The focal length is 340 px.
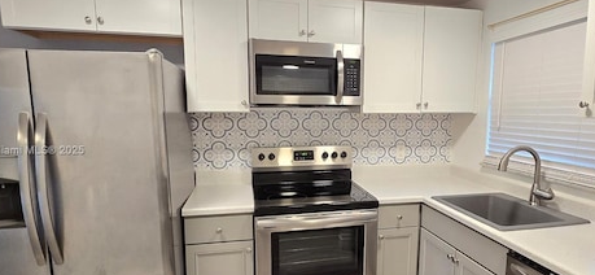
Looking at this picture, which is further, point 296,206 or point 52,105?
point 296,206

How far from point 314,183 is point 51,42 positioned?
191cm

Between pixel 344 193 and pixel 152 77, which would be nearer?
pixel 152 77

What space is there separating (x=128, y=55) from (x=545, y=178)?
225 cm

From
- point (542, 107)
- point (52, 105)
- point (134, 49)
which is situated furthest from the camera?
point (134, 49)

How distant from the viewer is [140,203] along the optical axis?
1.62 metres

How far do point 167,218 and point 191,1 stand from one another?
4.13ft

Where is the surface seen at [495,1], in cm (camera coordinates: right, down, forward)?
(137, -93, 225)

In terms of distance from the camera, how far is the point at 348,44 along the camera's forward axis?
220 cm

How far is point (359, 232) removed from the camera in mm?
2009

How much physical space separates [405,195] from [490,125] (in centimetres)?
85

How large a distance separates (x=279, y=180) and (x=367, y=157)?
74cm

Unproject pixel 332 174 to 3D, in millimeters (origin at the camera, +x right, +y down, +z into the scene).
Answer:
(265, 271, 2457)

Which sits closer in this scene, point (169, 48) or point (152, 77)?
point (152, 77)

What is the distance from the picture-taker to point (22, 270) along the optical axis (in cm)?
162

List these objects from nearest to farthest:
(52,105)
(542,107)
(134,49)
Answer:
(52,105) < (542,107) < (134,49)

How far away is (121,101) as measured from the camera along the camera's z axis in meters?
1.58

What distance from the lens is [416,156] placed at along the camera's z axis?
8.93 feet

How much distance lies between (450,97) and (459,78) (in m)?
0.16

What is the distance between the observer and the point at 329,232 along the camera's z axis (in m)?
2.01

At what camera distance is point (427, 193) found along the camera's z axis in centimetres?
212

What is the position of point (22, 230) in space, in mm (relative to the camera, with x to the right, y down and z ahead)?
(-1177, 406, 1600)

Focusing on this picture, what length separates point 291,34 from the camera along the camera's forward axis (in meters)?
2.20
